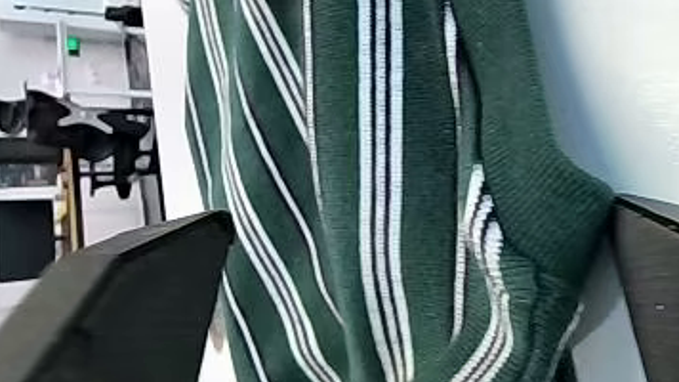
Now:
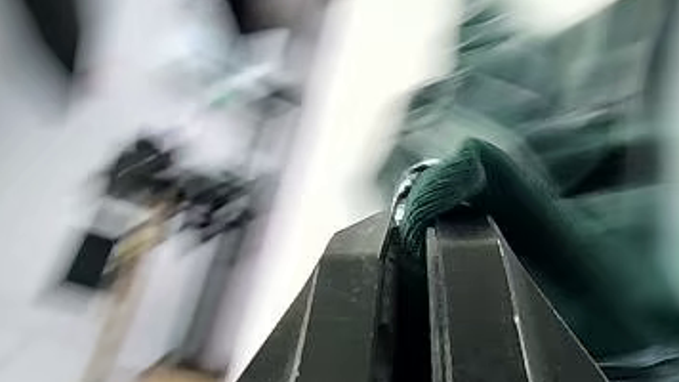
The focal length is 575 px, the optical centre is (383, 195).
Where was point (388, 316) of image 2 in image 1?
on the gripper
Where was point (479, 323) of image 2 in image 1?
on the gripper
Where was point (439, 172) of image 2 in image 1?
moved
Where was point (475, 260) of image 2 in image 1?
on the gripper
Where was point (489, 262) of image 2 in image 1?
on the gripper
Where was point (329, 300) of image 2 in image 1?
on the gripper
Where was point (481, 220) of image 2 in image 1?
on the gripper
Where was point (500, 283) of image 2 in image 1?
on the gripper
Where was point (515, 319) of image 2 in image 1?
on the gripper
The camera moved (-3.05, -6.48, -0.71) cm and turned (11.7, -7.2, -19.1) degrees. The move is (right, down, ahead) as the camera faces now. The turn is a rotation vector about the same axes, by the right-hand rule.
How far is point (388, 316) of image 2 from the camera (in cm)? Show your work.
In image 1: it moves with the camera, so can't triangulate
Estimated depth ≈ 6.7 cm
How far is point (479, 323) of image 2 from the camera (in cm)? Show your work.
In image 1: it moves with the camera, so can't triangulate
Estimated depth ≈ 6.3 cm
